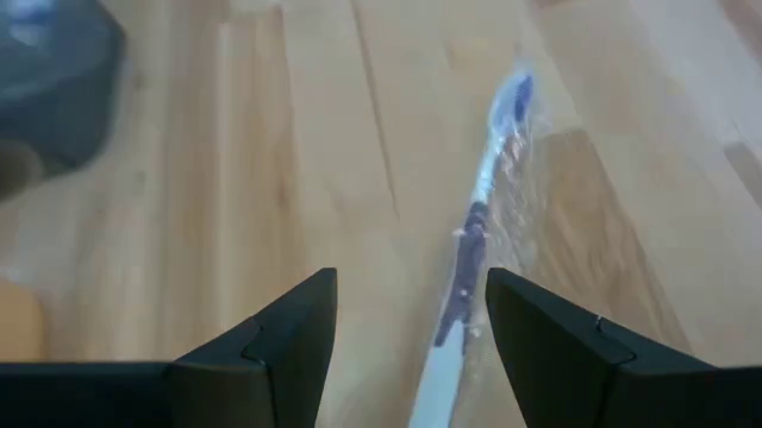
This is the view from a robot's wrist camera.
> left or right to line up w/ the wrapped toothbrush at (478, 232)? Answer in a sentence.
Aligning the TCP with the wrapped toothbrush at (478, 232) requires a shift to the right.
> Forward gap along the approach axis between gripper tips and the wrapped toothbrush at (478, 232)? Answer in a sentence.
The forward offset of the wrapped toothbrush at (478, 232) from the gripper's fingertips along the tool axis is 5.4 centimeters.
